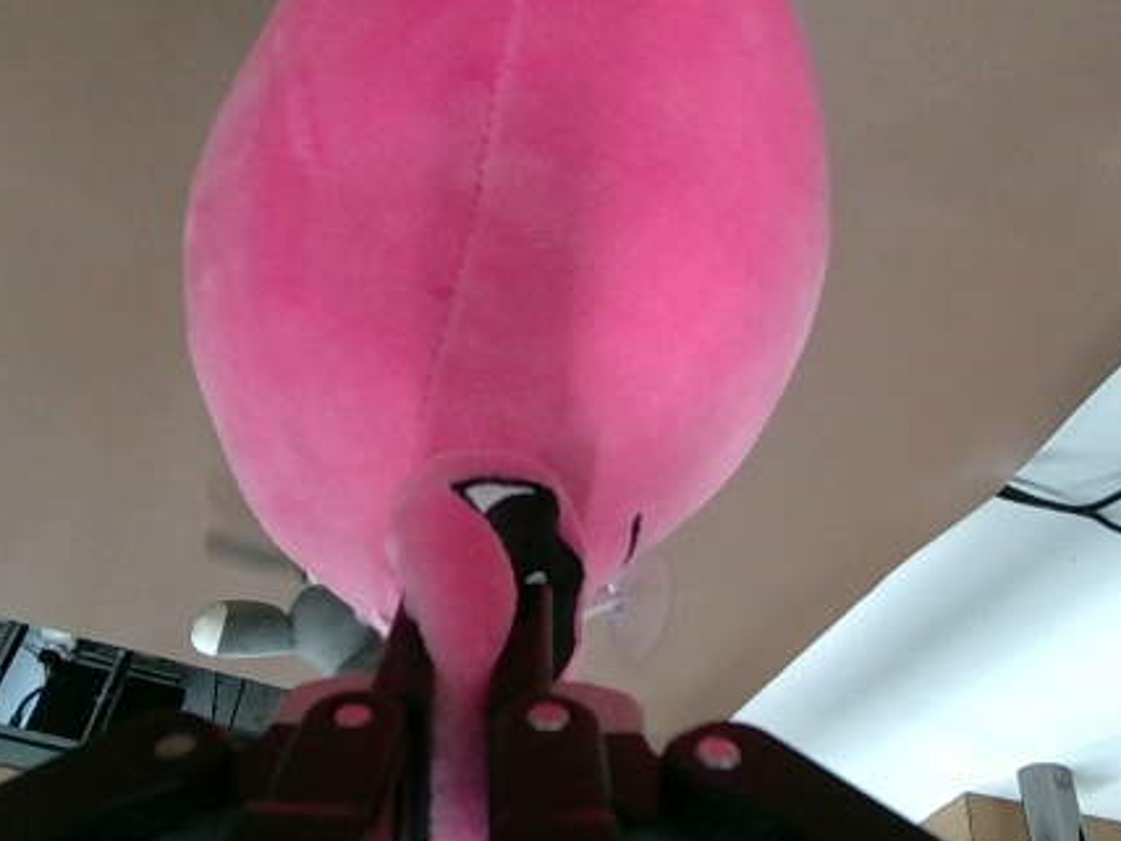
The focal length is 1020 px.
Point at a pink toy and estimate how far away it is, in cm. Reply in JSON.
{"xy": [512, 200], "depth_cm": 16.7}
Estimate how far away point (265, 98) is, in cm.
18.3
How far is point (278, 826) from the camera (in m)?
0.093
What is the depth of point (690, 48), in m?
0.180
